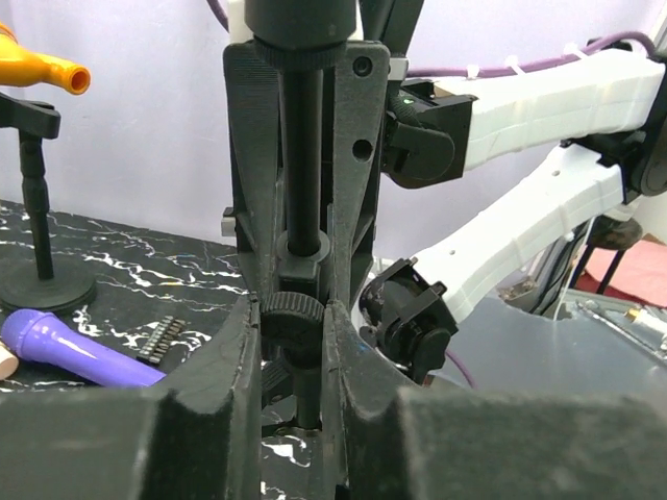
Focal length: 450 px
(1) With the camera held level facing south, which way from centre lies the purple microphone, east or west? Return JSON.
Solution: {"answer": "east"}
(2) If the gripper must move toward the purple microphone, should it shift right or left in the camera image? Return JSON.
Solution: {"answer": "left"}
